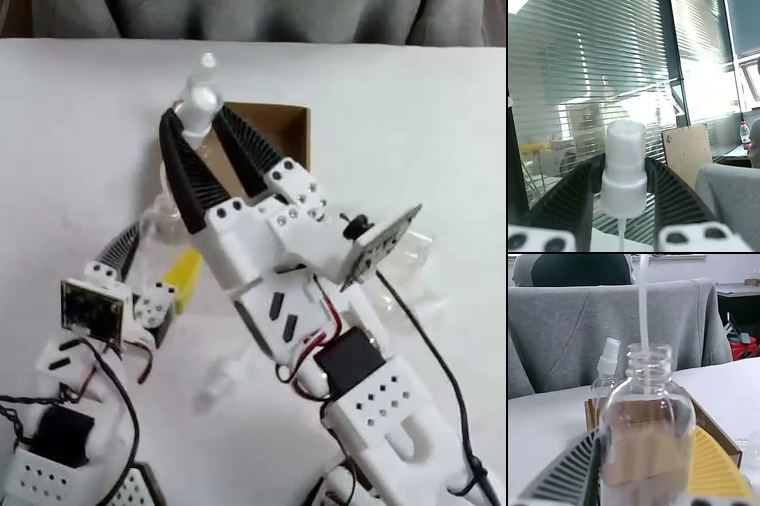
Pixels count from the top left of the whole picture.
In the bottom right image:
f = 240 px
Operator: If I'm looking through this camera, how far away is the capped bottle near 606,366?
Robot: 11.2 in
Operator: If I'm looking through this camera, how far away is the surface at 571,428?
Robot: 14.3 in
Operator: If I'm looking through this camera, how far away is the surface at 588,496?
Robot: 3.1 in
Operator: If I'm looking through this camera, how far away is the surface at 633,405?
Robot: 3.7 in
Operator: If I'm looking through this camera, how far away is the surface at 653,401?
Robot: 3.7 in
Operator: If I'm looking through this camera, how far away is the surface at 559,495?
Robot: 3.0 in
